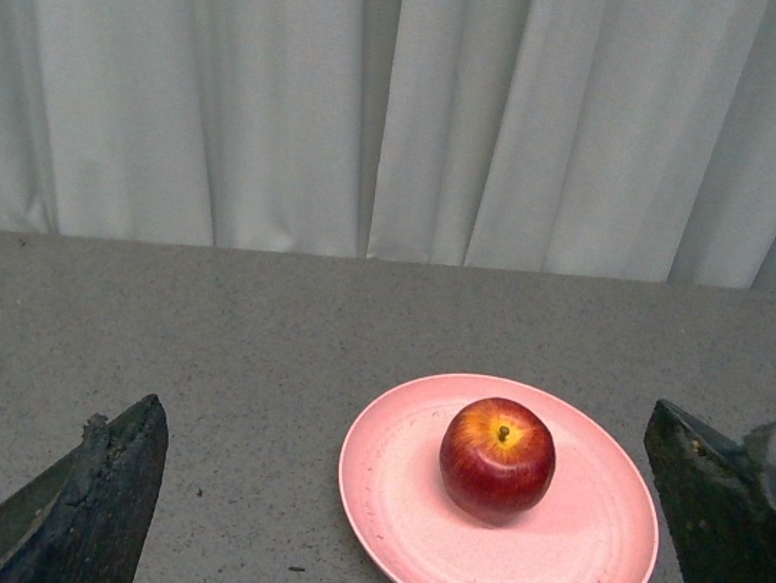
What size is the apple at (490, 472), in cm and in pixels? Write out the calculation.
Actual size: about 8.3 cm
Opposite edges: (470, 513), (523, 406)
Size in pixels = sqrt((523 - 470)^2 + (513 - 406)^2) = 119 px
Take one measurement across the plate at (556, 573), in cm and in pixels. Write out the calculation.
Actual size: about 22.1 cm
Opposite edges: (350, 431), (646, 580)
Size in pixels = sqrt((646 - 350)^2 + (580 - 431)^2) = 331 px
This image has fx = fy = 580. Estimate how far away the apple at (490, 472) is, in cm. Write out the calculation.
Depth = focal length * actual size / size in pixels = 580 * 8.3 / 119 = 40.5 cm
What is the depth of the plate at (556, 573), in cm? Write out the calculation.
Depth = focal length * actual size / size in pixels = 580 * 22.1 / 331 = 38.7 cm
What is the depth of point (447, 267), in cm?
74.1
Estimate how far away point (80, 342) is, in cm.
57.2
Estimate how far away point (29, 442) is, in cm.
45.9
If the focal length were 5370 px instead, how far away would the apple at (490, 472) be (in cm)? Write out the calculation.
Depth = focal length * actual size / size in pixels = 5370 * 8.3 / 119 = 374.5 cm
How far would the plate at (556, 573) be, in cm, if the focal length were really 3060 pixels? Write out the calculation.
Depth = focal length * actual size / size in pixels = 3060 * 22.1 / 331 = 204.3 cm
